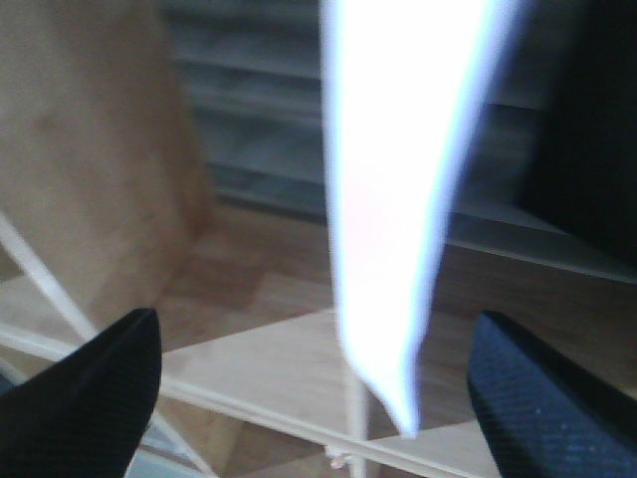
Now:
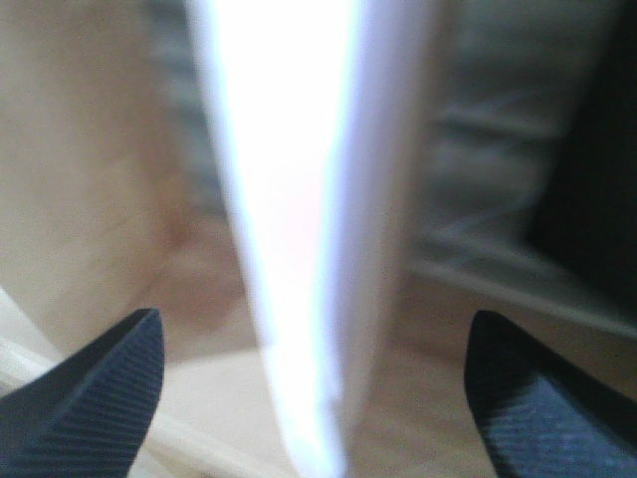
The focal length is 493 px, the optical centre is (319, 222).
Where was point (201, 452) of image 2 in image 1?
[246, 412]
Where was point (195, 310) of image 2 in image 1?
[224, 291]
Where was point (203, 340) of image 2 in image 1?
[235, 316]
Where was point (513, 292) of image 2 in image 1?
[510, 253]
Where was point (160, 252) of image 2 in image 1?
[185, 242]
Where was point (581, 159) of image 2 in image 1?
[564, 126]
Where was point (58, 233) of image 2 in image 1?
[103, 225]
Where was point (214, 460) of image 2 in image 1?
[258, 418]
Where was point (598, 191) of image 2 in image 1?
[581, 153]
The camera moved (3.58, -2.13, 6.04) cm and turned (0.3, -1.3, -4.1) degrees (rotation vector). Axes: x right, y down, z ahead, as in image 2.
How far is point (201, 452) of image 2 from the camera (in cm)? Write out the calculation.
In image 1: (246, 412)
Lens distortion: small
Corrected for the turn = (246, 412) rotated by (-0.3, 1.3, 4.1) degrees = (244, 409)
Disparity in x = 244 - 201 = 43 px
Pixels from centre = 244 - 319 = -75 px
Depth = (focal length · move right - pixels from centre · move ahead) / disparity = (493 · 3.58 - (-75) · 6.04) / 43 = (1764.94 - (-453)) / 43 = 2217.94 / 43 = 51.6 cm
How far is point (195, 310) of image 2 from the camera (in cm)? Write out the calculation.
In image 1: (224, 291)
Lens distortion: small
Corrected for the turn = (224, 291) rotated by (-0.3, 1.3, 4.1) degrees = (231, 287)
Disparity in x = 231 - 195 = 36 px
Pixels from centre = 231 - 319 = -88 px
Depth = (focal length · move right - pixels from centre · move ahead) / disparity = (493 · 3.58 - (-88) · 6.04) / 36 = (1764.94 - (-531.52)) / 36 = 2296.46 / 36 = 63.8 cm
